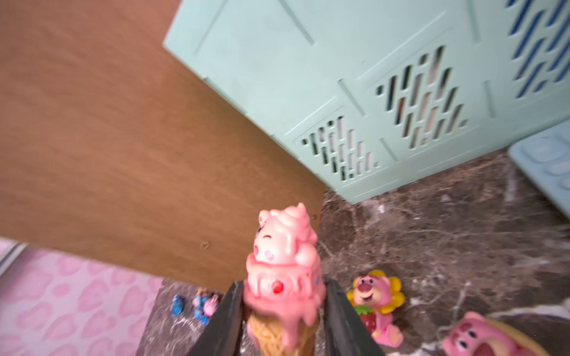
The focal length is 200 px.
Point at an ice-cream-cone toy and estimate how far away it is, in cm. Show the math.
Pixel: (283, 286)
Edge pixels: (247, 279), (322, 279)
Size in the image = 322 - 247 = 75 px
True size ≈ 3.1 cm
Depth = focal length × true size / size in the image = 200 × 3.1 / 75 = 8.3 cm
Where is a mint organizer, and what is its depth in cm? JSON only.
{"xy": [386, 89], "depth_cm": 16.4}
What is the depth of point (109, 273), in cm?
68.2
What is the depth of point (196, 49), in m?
0.150
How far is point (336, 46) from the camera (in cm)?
14.3
